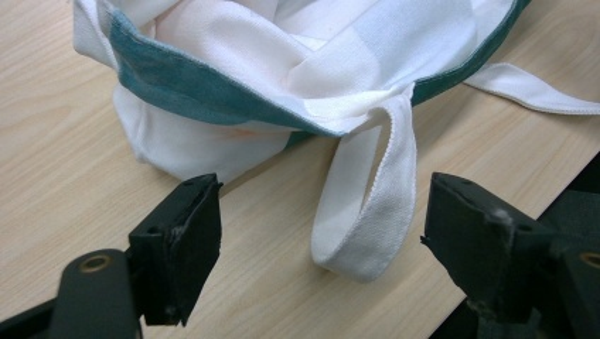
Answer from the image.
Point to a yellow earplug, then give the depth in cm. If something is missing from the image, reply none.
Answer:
none
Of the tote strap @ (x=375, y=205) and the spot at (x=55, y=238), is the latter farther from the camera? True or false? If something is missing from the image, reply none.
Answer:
true
